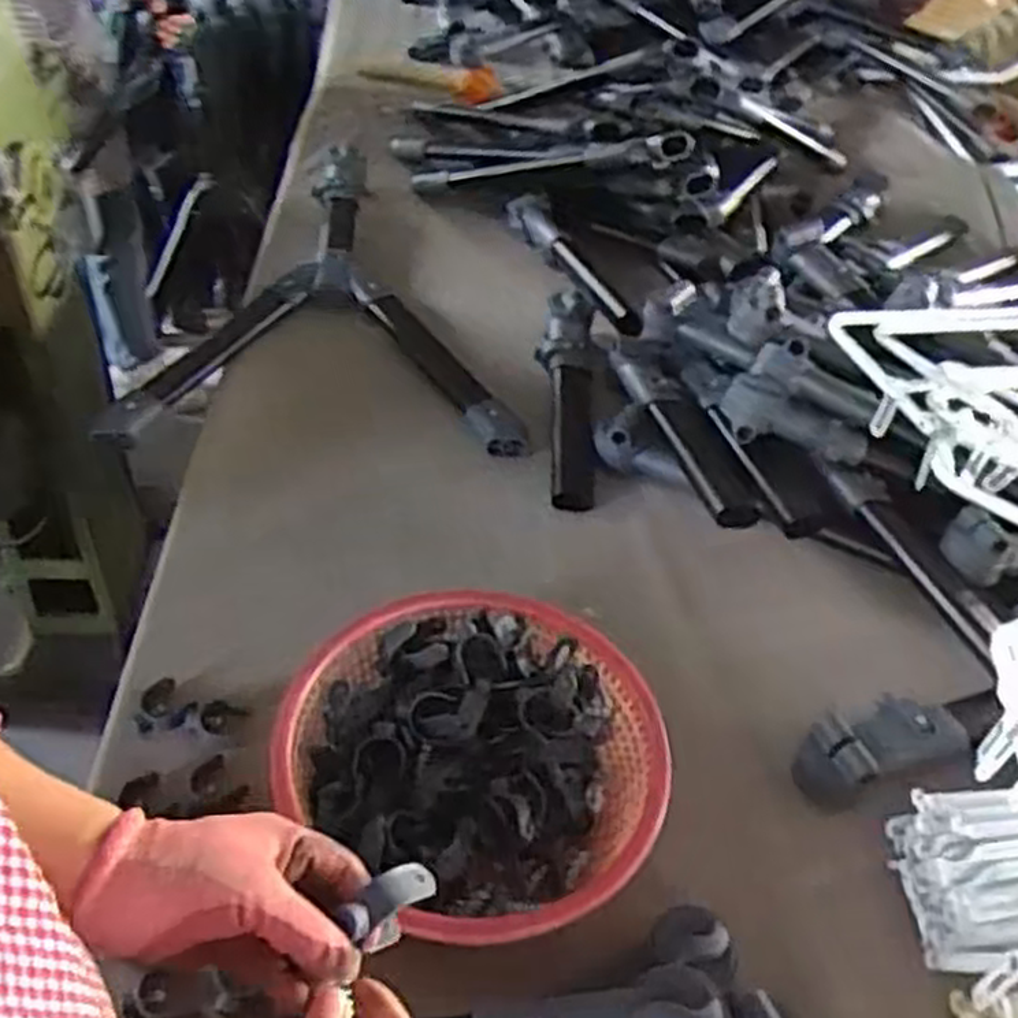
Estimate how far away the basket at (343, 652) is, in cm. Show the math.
Opposite edges: (269, 767), (673, 767)
Real span ≈ 33.2 cm
Apparent span = 673 - 269 = 404 px
Focal length ≈ 990 px
Distance = focal length * real span / apparent span = 990 * 33.2 / 404 = 81.4 cm
